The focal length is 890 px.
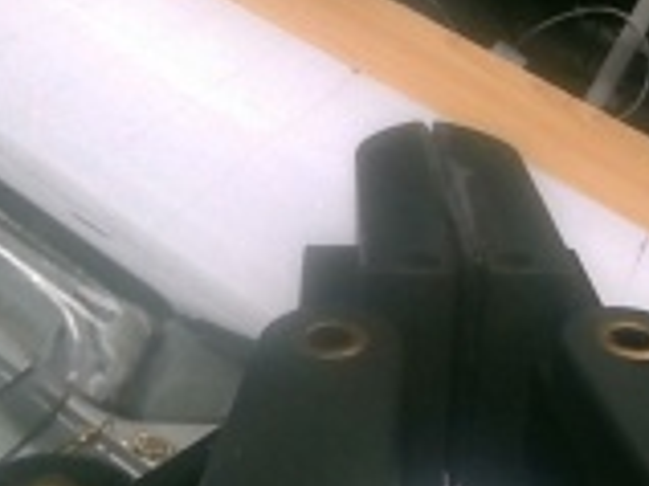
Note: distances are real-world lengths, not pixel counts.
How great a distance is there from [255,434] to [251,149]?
225 millimetres

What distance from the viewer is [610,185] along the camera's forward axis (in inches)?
13.94

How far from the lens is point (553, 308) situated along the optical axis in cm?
7.9

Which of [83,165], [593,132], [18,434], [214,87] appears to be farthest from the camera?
[593,132]

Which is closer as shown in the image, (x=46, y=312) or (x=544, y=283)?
(x=544, y=283)

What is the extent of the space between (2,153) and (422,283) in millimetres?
202

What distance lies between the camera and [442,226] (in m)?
0.09

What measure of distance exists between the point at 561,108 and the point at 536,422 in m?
0.33

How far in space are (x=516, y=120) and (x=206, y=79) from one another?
140 millimetres

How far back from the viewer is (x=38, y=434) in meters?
0.19

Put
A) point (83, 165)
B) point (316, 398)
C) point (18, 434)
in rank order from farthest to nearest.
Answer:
point (83, 165) > point (18, 434) > point (316, 398)

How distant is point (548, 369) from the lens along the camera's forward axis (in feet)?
0.25

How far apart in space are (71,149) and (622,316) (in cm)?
21.5

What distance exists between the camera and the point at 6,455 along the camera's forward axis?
18.8cm

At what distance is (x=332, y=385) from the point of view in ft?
0.23

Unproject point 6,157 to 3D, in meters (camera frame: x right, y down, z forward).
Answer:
(-0.089, -0.024, 0.252)

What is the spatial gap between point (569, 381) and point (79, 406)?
0.15 metres

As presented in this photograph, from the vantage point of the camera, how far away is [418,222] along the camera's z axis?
0.291 ft

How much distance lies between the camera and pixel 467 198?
0.306 ft

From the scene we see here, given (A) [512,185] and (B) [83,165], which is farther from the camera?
(B) [83,165]

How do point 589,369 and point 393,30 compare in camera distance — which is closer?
point 589,369

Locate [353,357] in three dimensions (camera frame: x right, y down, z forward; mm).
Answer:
(2, 9, 72)

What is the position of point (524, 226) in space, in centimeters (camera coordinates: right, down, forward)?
(2.0, -0.2, 8.7)
